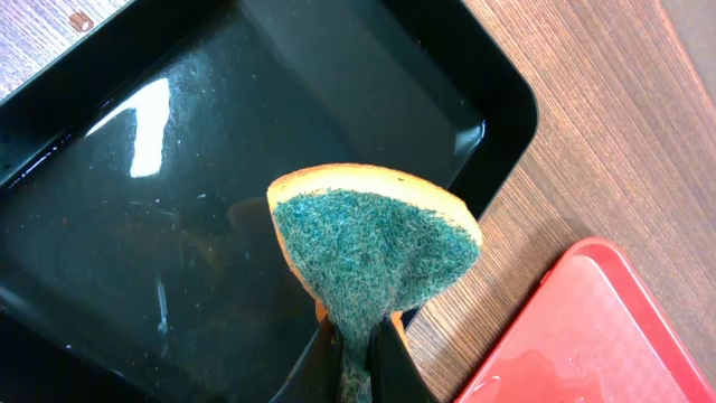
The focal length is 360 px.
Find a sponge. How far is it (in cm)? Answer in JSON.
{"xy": [375, 252], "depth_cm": 8.1}
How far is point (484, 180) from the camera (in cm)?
21.8
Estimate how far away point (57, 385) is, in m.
0.151
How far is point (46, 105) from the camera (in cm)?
14.4
